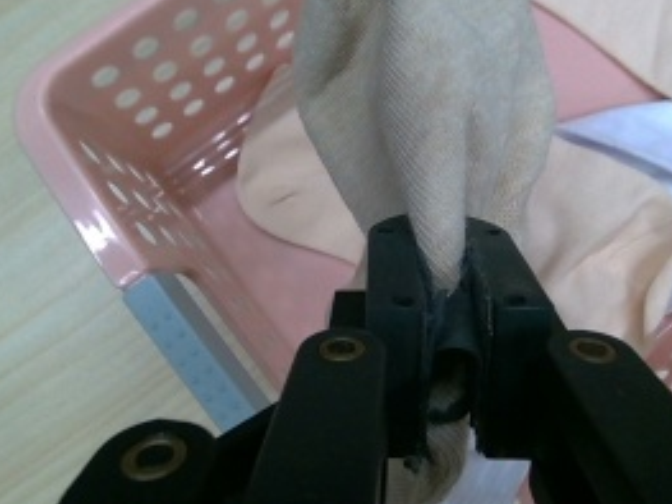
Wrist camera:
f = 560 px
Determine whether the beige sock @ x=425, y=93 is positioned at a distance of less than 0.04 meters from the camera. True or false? false
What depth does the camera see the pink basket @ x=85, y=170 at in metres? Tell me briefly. Around 0.160 meters.
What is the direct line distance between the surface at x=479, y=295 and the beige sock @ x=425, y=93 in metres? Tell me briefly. Just about 0.034 meters.
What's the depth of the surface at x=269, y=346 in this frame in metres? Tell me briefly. Somewhere near 0.207 meters.
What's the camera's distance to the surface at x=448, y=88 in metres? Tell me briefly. Estimated at 0.089 meters.
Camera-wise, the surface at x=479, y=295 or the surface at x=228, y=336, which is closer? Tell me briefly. Should be the surface at x=479, y=295.
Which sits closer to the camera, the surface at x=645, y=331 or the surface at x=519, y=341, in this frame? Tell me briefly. The nearer one is the surface at x=519, y=341.
